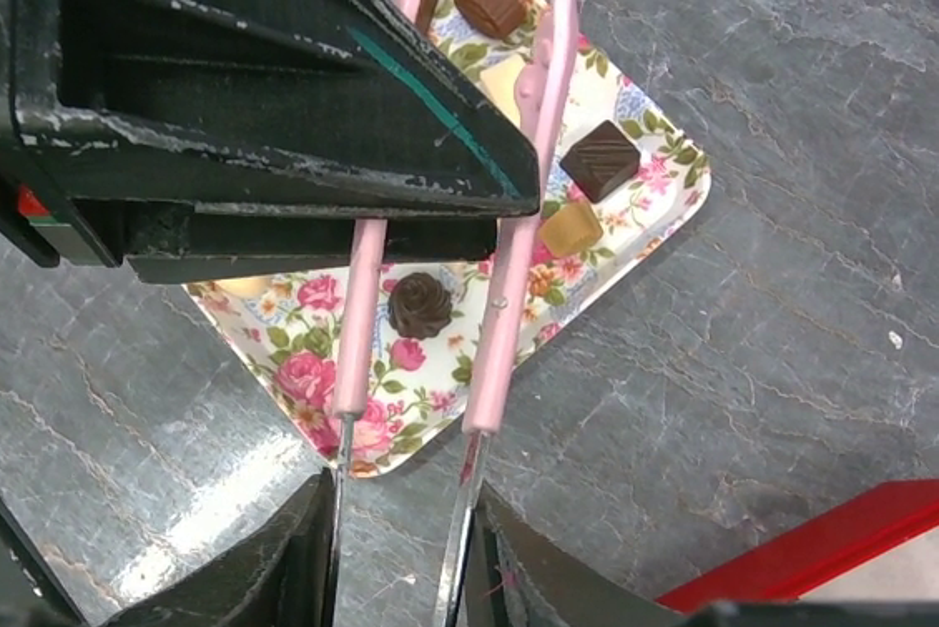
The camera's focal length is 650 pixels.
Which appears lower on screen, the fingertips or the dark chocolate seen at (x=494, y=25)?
the fingertips
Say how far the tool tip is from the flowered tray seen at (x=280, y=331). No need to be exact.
roughly 17 centimetres
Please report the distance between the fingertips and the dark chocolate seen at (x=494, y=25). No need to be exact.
roughly 25 centimetres
